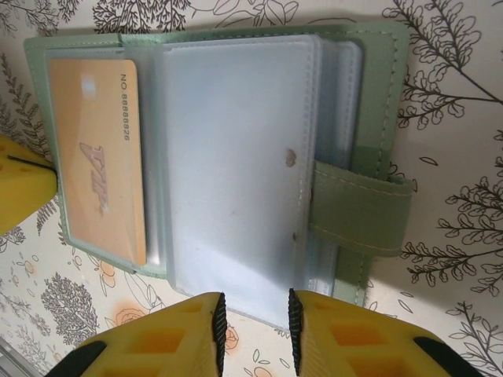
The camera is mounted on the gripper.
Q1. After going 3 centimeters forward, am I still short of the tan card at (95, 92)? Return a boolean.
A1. True

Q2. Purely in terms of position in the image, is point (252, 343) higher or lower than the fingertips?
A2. Lower

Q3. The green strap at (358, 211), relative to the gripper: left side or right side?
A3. right

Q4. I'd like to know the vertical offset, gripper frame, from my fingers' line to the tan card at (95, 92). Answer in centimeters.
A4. up by 5.5

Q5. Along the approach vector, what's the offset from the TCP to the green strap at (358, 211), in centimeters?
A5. 0.8

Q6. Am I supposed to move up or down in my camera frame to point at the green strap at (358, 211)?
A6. up

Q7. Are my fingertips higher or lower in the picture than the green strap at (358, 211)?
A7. Lower

